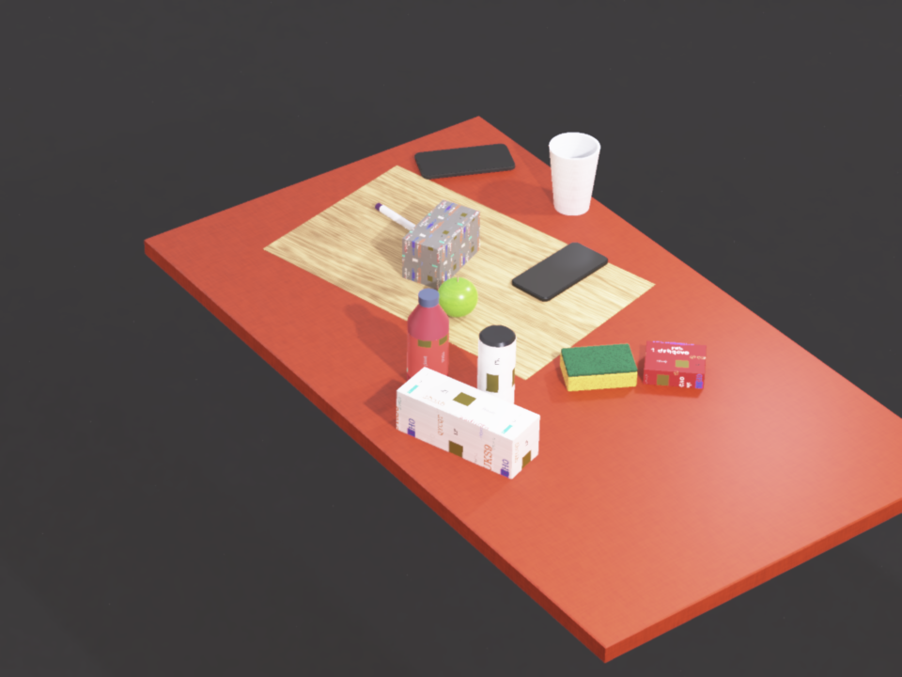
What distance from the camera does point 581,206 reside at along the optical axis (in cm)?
432.2

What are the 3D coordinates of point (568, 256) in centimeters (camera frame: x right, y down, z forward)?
(18.4, -12.8, 422.1)

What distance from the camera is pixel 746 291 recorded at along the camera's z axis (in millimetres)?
5761

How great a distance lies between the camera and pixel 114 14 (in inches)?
263.29

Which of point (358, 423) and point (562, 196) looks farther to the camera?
point (562, 196)

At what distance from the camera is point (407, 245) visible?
414.0 centimetres

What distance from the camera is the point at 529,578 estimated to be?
3616mm

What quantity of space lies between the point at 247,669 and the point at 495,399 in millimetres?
1171

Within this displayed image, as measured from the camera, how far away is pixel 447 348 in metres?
3.929

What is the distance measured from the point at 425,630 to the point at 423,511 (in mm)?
334

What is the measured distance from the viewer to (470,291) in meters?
4.069

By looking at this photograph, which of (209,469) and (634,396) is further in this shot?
(209,469)

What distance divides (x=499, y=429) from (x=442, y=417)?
3.59 inches

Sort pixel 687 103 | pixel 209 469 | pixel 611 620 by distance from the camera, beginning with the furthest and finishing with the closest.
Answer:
pixel 687 103 > pixel 209 469 > pixel 611 620

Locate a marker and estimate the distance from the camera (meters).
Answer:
[395,216], 4.300 meters

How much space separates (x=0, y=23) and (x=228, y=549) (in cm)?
208.6

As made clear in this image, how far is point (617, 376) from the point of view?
3947 mm

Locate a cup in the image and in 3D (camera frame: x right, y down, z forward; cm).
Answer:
(573, 171), at (19.3, -26.3, 427.1)

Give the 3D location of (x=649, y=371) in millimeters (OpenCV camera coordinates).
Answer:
(290, 49, 3955)
